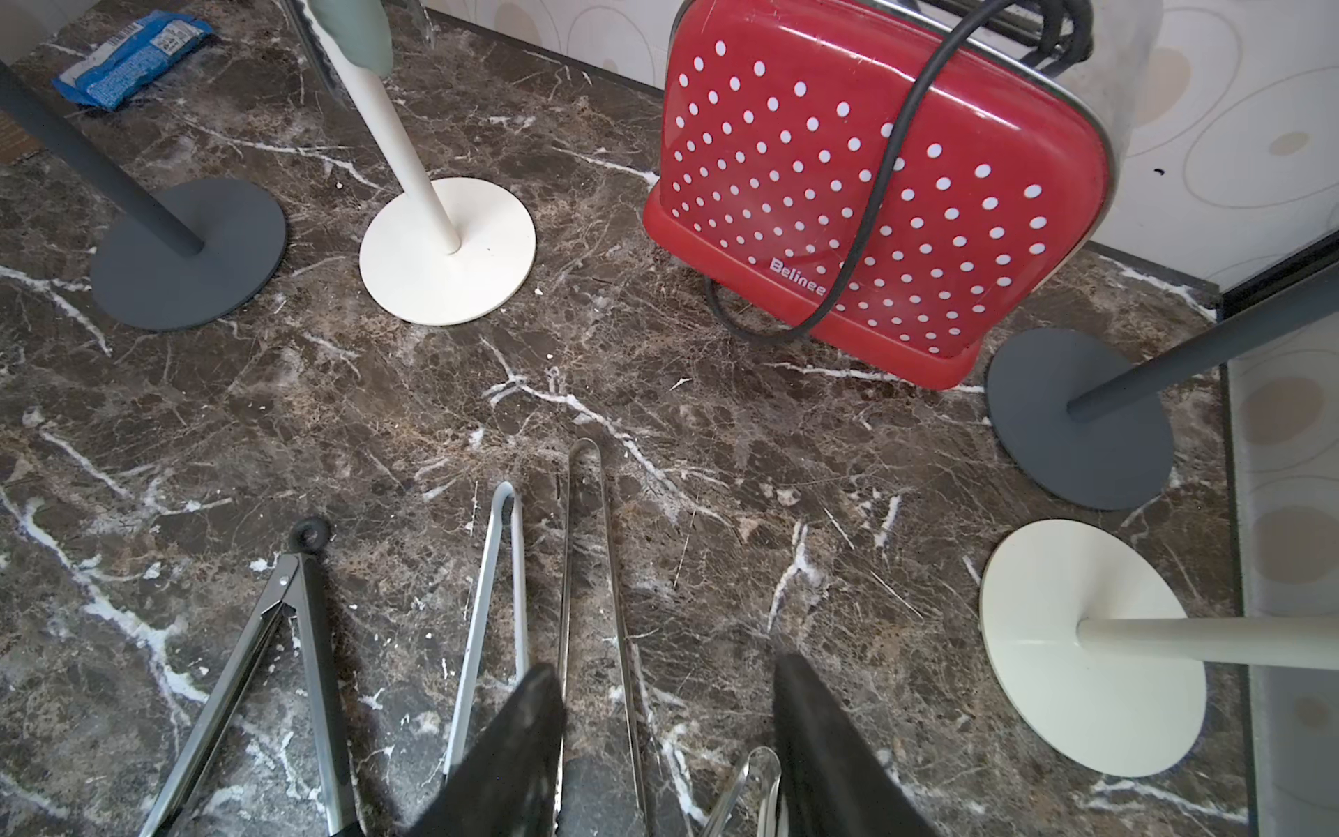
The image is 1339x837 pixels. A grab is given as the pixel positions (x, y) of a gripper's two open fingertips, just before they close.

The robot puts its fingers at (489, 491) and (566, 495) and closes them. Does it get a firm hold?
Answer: No

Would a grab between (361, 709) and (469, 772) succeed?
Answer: No

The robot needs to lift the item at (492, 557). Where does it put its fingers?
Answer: [[465, 610], [552, 614]]

